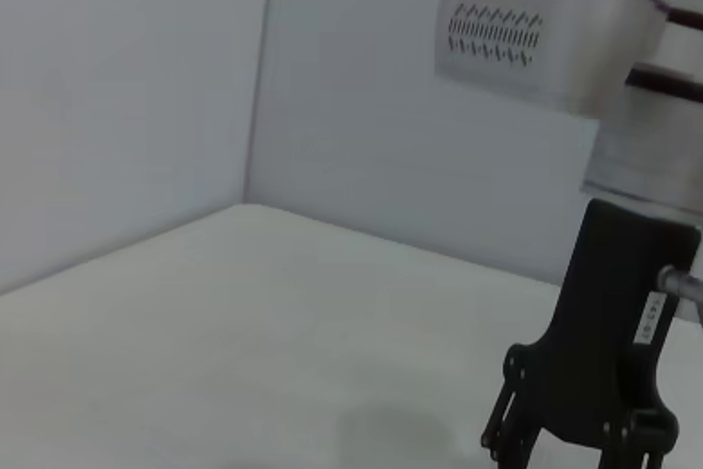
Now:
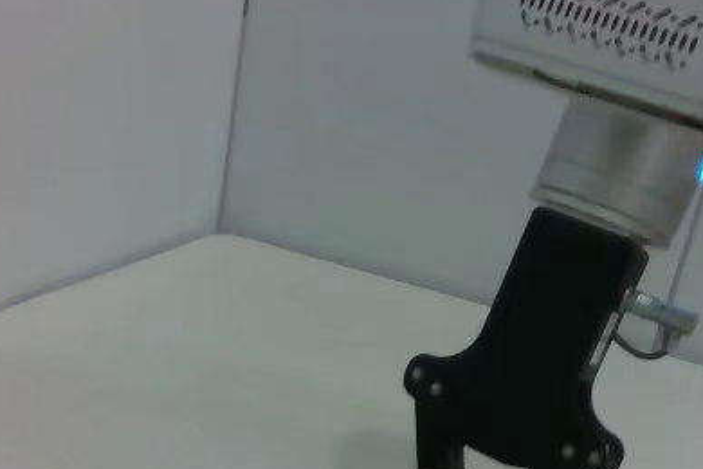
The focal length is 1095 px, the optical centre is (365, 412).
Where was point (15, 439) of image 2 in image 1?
[59, 406]
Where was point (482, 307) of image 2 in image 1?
[503, 274]
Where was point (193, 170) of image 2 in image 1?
[219, 141]
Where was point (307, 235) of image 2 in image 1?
[330, 204]
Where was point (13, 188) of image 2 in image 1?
[48, 162]
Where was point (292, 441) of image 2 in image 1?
[323, 407]
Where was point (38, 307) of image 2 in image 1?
[73, 278]
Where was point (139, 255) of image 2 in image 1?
[168, 225]
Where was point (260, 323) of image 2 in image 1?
[287, 292]
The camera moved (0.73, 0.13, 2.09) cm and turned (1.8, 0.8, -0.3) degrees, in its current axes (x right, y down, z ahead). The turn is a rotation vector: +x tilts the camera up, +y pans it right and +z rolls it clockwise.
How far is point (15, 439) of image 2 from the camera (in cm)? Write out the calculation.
Same point in image 1: (59, 406)
Lens distortion: small
Without the rotation = (59, 406) rotated by (-1.8, -0.8, 0.3) degrees = (42, 439)
Parallax in x = 42 - 15 = 27 px
Pixels from centre = 42 - 365 = -323 px
Depth = (focal length · move right - pixels from centre · move ahead) / parallax = (1095 · 0.73 - (-323) · 2.09) / 27 = (799.35 - (-675.07)) / 27 = 1474.42 / 27 = 54.6 cm
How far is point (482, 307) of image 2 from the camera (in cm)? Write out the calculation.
Same point in image 1: (503, 274)
Lens distortion: small
Without the rotation = (503, 274) rotated by (-1.8, -0.8, 0.3) degrees = (488, 310)
Parallax in x = 488 - 482 = 6 px, too small to triangulate
Estimated depth ≈ 90.3 cm
